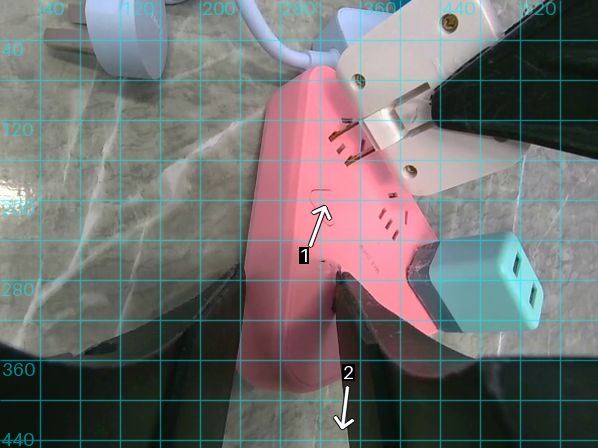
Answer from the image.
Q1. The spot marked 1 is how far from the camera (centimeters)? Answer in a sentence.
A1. Along the camera's viewing axis, the spot marked 1 is 15.6cm out.

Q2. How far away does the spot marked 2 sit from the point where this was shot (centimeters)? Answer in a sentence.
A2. As far as I can tell, the spot marked 2 is 20.2cm from the camera.

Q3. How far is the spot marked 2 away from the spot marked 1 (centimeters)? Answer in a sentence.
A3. The spot marked 2 and the spot marked 1 sit about 12.2cm from each other.

